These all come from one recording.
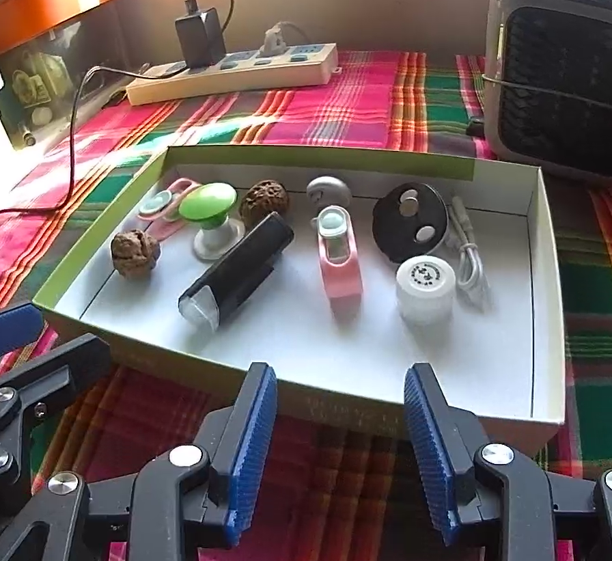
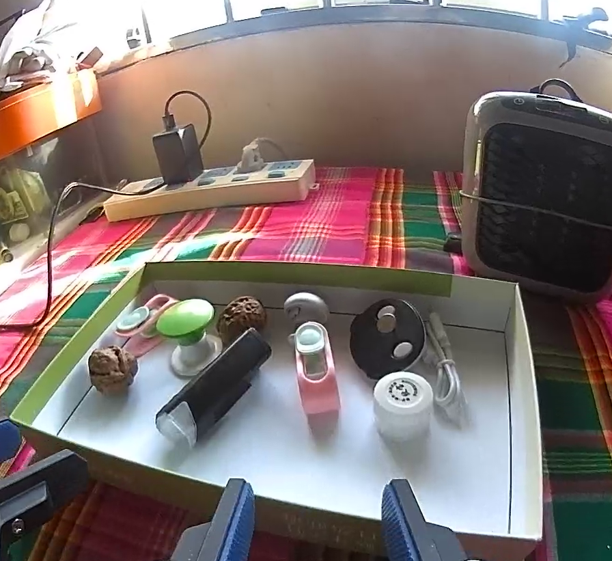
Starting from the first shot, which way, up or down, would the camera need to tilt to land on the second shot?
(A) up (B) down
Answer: (A)
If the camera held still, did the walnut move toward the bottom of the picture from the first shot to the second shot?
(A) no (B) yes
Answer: (B)
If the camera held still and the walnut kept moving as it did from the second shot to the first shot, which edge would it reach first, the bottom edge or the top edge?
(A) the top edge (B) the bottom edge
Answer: (A)
